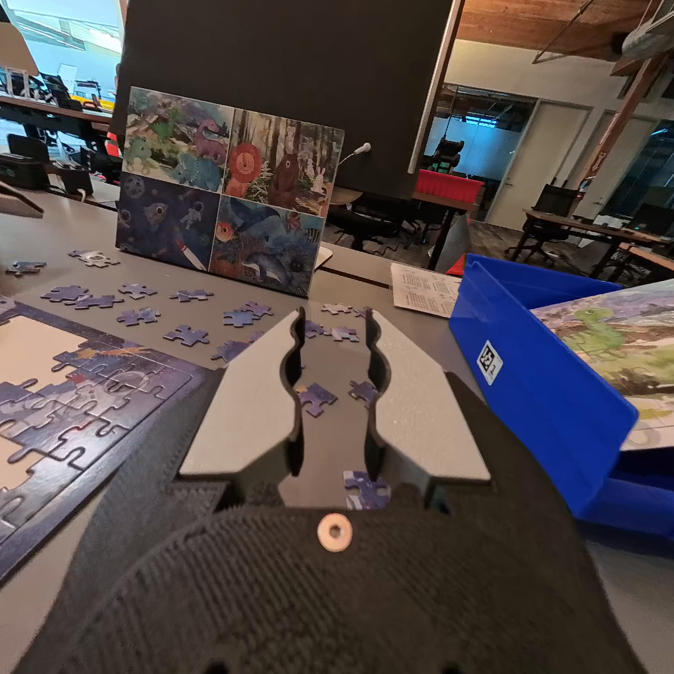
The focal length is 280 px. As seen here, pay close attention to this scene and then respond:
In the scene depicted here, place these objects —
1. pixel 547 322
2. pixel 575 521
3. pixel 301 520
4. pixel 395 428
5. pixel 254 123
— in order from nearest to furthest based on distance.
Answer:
1. pixel 301 520
2. pixel 395 428
3. pixel 575 521
4. pixel 547 322
5. pixel 254 123

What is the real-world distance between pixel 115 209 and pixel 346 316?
22.72 inches

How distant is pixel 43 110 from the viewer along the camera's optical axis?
1962mm

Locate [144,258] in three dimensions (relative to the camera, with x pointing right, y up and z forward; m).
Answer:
(-0.288, 0.117, 0.423)

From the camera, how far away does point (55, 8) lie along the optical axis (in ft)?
14.285

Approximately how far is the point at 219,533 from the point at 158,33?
24.61 inches

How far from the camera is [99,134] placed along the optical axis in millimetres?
2259

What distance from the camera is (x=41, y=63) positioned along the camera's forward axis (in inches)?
163.24

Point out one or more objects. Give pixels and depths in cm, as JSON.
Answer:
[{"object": "blue bin", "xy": [540, 393], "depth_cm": 21.1}]

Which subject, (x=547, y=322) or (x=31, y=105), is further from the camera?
(x=31, y=105)

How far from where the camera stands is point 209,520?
5.1 cm

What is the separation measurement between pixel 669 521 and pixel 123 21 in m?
7.450

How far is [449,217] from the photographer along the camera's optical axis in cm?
172.7

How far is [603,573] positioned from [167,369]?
34.1 centimetres

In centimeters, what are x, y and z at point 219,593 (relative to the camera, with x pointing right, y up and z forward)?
(-1.8, -3.9, 4.3)

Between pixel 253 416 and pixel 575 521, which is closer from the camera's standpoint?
pixel 253 416

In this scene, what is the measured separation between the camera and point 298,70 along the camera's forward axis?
384 mm

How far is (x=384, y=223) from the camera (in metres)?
2.135
